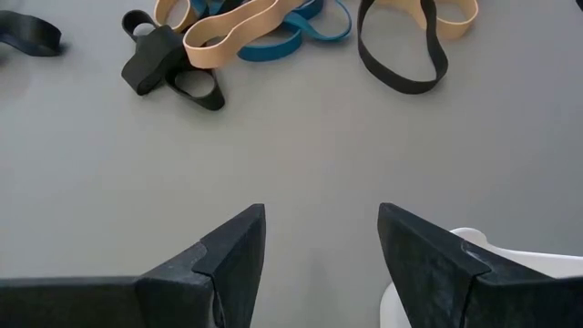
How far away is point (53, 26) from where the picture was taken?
0.802 feet

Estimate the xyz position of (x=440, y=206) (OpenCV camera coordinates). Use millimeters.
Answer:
(93, 25, 187)

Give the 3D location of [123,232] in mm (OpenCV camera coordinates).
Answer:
(-108, 42, 186)

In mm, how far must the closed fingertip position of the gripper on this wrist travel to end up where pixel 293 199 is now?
83

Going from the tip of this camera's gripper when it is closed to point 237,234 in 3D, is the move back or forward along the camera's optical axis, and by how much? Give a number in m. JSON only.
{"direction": "back", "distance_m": 0.031}

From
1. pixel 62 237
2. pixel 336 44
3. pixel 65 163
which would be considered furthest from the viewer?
pixel 336 44

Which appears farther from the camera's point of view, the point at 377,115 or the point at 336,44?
the point at 336,44

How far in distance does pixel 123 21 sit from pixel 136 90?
7.3 centimetres

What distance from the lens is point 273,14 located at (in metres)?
0.226

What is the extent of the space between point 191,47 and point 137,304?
7.93 inches

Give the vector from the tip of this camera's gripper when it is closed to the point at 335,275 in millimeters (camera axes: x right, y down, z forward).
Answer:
(14, 45, 63)

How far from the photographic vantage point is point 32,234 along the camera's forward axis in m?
0.186

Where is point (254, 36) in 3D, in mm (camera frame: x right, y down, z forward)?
(-30, -99, 224)

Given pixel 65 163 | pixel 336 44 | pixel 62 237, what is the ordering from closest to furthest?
pixel 62 237, pixel 65 163, pixel 336 44

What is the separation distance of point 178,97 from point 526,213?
255 millimetres

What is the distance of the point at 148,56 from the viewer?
22.1 cm

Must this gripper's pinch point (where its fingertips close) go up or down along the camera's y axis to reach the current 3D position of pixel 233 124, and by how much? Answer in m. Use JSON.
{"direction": "up", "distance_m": 0.050}

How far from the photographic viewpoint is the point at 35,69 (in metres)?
0.243

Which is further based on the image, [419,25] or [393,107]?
[419,25]

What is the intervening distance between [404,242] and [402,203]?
110 mm

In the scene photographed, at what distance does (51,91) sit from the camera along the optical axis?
9.19 inches

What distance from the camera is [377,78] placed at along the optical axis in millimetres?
231

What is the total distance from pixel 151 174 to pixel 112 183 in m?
0.027

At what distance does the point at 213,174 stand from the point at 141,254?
0.066 metres

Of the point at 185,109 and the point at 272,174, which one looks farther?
the point at 185,109

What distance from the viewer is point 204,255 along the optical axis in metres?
0.067

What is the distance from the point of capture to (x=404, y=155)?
0.203 meters
